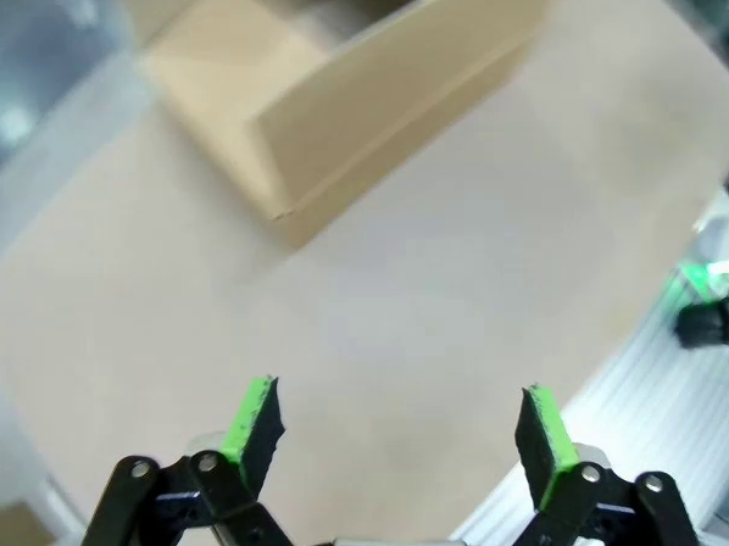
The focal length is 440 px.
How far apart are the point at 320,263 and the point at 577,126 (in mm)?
365

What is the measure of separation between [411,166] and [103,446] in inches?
18.10

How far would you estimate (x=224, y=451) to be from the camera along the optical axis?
0.099m

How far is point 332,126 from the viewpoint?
0.303 metres

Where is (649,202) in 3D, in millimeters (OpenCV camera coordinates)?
(367, -93, 485)

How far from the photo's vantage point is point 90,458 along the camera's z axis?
0.390 m

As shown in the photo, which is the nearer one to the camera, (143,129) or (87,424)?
(87,424)

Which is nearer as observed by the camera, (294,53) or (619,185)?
(294,53)

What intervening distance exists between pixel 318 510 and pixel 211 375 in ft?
0.569

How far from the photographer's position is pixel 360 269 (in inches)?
17.72

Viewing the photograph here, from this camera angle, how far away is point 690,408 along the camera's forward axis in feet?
1.895

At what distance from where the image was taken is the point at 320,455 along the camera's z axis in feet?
1.345

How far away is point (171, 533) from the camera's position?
89 millimetres

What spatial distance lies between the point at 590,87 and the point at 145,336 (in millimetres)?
632

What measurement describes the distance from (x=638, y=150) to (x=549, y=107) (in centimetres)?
13.9

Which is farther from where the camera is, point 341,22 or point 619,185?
point 619,185

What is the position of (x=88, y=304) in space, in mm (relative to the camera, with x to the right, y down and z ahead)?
(-310, 33, 429)

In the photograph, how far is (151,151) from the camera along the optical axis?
0.469m

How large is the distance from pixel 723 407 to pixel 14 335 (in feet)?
3.602

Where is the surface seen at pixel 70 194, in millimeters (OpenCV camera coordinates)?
(-361, -99, 454)

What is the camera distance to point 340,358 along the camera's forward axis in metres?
0.431
